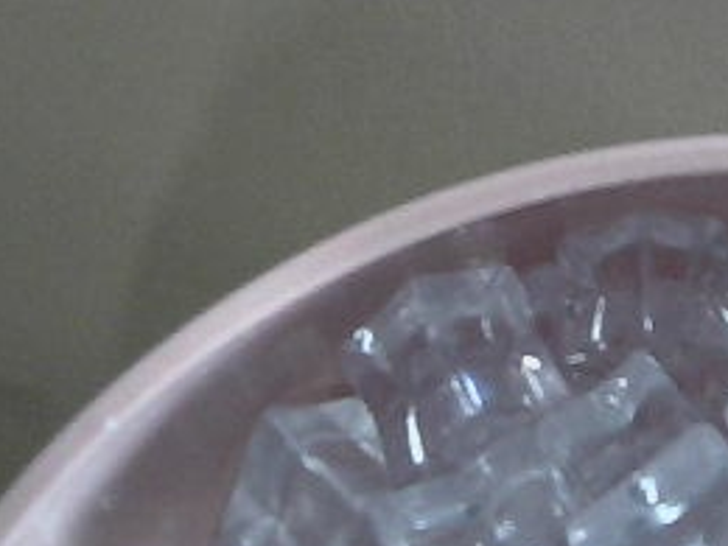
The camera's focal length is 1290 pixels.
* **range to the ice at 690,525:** 16.0 cm
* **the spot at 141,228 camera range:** 23.6 cm
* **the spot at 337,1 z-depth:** 22.6 cm
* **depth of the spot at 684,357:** 17.5 cm
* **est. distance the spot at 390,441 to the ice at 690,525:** 4.3 cm
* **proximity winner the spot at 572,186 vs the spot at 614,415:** The spot at 572,186
